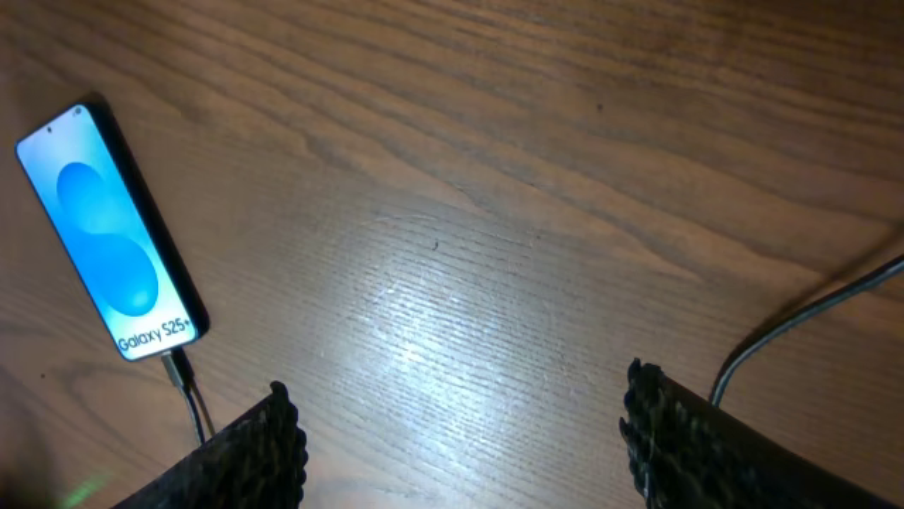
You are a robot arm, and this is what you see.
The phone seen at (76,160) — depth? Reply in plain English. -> The depth is 27.5cm.
